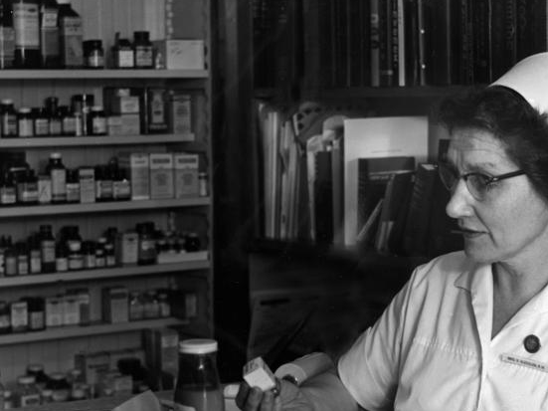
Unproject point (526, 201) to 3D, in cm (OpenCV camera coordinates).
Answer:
(41, -1, 205)

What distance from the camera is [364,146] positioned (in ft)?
11.3

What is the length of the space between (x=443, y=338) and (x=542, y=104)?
439 millimetres

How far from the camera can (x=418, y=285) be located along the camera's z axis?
7.57ft

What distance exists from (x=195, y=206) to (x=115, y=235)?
341 mm

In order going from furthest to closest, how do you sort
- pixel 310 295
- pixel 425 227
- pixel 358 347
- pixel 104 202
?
pixel 104 202 → pixel 310 295 → pixel 425 227 → pixel 358 347

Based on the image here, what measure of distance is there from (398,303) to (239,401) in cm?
41

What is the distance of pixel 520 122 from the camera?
2030 mm

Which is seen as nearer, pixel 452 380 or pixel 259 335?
pixel 452 380

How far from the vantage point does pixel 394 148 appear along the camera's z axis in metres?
3.39

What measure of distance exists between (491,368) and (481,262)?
6.9 inches

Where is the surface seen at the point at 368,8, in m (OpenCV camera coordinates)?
(0.25, -0.52, 3.35)

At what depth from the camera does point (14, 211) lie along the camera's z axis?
4.28 meters

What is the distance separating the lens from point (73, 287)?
4.71 meters

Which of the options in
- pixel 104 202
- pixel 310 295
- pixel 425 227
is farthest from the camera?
pixel 104 202

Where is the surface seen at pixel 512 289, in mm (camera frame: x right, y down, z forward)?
(403, 141, 2123)

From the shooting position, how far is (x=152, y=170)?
462 cm

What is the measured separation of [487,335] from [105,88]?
2871 millimetres

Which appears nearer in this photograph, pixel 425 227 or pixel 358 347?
pixel 358 347

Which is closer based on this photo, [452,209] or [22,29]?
[452,209]

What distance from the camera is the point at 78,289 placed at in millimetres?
4689

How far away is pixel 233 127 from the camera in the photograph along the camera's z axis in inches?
167

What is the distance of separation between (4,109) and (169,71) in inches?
24.1
